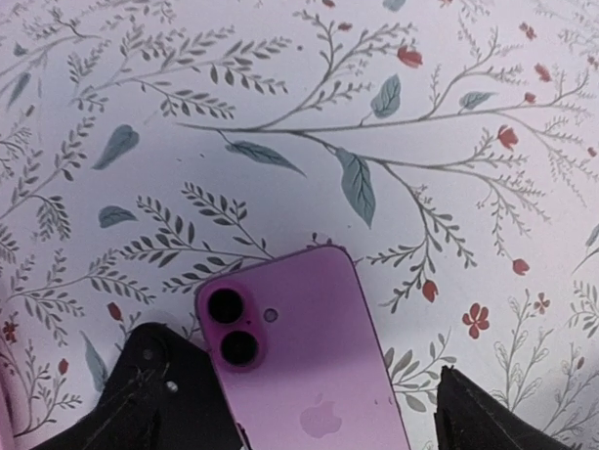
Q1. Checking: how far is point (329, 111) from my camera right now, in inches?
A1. 6.5 inches

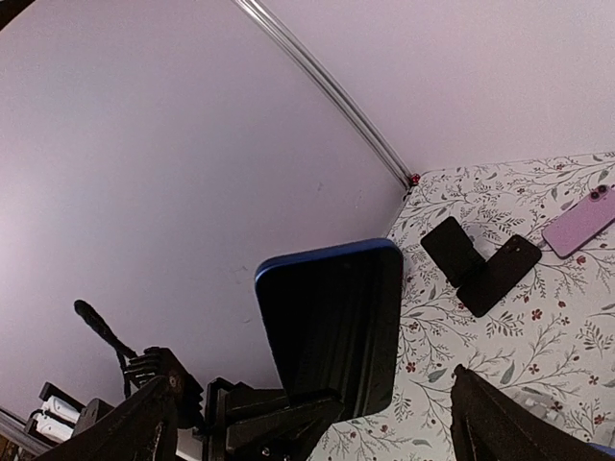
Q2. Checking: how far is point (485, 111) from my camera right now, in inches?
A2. 21.1 inches

